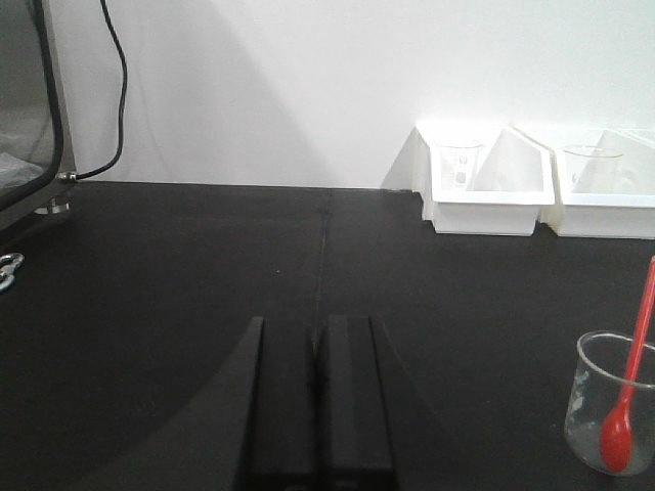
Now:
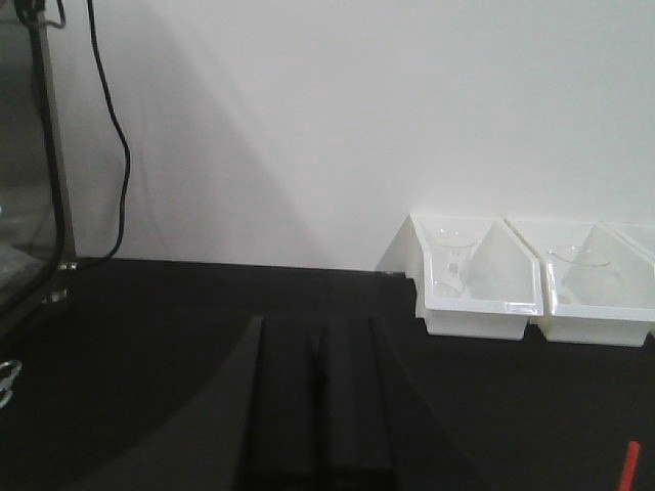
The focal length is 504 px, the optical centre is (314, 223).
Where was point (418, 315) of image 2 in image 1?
[425, 218]
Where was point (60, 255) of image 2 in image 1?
[59, 162]
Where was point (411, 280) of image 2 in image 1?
[418, 194]
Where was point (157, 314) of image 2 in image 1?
[159, 221]
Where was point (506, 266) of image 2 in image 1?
[515, 167]
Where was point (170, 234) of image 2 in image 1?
[171, 155]
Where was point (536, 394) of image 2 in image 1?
[549, 275]
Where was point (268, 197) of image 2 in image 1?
[270, 112]
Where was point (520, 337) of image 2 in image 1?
[530, 232]
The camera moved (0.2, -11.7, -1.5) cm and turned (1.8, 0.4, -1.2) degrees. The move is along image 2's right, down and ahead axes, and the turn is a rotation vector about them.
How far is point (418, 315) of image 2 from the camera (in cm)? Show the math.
Same point in image 1: (425, 218)
Lens distortion: small
With the camera's turn undone = (425, 218) rotated by (-1.8, -0.4, 1.2) degrees = (421, 236)
Disparity in y = 236 - 315 = -79 px
Pixels from centre = 236 - 223 = 13 px
Depth = (focal length × move down - pixels from centre × move ahead) / disparity = (504 × (-11.7) - 13 × (-1.5)) / (-79) = (-5896.8 - (-19.5)) / (-79) = -5877.3 / (-79) = 74.4 cm
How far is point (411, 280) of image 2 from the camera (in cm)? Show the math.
Same point in image 1: (418, 194)
Lens distortion: small
With the camera's turn undone = (418, 194) rotated by (-1.8, -0.4, 1.2) degrees = (415, 212)
Disparity in y = 212 - 280 = -68 px
Pixels from centre = 212 - 223 = -11 px
Depth = (focal length × move down - pixels from centre × move ahead) / disparity = (504 × (-11.7) - (-11) × (-1.5)) / (-68) = (-5896.8 - 16.5) / (-68) = -5913.3 / (-68) = 87.0 cm
